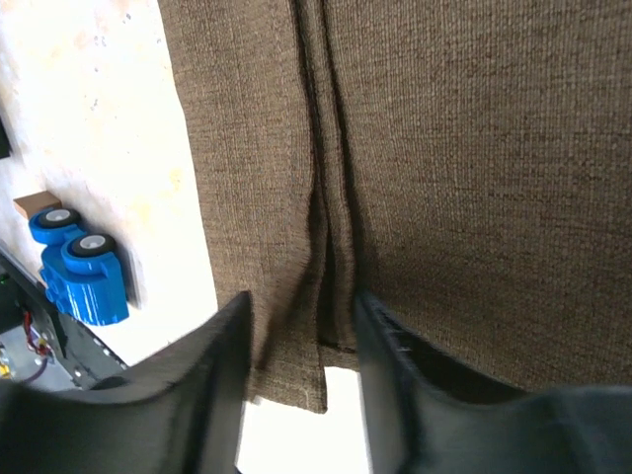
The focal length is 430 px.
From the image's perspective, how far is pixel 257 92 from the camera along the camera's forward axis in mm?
133

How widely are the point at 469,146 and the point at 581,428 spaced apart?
0.271 feet

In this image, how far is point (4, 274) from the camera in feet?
1.617

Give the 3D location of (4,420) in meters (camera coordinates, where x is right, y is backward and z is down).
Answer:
(-0.023, -0.031, 0.014)

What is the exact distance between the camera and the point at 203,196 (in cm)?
15.9

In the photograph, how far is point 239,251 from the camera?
0.518ft

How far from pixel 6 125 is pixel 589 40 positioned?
39.5 cm

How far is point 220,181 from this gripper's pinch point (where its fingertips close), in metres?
0.051

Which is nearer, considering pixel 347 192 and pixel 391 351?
pixel 391 351

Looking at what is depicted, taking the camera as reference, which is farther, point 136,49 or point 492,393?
point 136,49

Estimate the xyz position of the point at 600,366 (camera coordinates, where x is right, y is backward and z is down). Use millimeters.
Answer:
(72, -106, 33)

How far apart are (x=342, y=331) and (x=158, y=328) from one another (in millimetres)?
192

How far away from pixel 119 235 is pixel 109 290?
0.118 ft

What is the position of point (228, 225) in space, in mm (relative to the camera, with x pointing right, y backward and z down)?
(-32, -157, -4)

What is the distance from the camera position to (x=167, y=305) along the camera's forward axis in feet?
0.881

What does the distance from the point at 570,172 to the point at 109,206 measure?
0.256 metres

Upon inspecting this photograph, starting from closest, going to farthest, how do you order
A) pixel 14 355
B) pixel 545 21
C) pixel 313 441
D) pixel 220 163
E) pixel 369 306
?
pixel 545 21, pixel 369 306, pixel 220 163, pixel 313 441, pixel 14 355

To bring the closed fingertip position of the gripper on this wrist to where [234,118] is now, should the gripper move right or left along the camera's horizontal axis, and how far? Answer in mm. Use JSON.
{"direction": "left", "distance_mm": 23}

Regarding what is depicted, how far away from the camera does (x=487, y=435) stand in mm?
44

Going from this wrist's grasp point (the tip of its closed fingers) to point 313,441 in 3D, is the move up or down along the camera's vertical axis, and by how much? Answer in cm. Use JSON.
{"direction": "down", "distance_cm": 8.3}

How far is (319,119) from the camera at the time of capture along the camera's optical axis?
0.122 metres

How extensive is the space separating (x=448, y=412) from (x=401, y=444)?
0.078 feet

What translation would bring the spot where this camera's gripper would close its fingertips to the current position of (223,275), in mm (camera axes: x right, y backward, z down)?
(-32, -19, -7)

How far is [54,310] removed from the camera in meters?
0.441

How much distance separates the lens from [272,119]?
0.132 meters

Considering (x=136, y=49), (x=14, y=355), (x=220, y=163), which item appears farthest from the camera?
(x=14, y=355)

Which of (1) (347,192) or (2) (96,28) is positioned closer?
(1) (347,192)
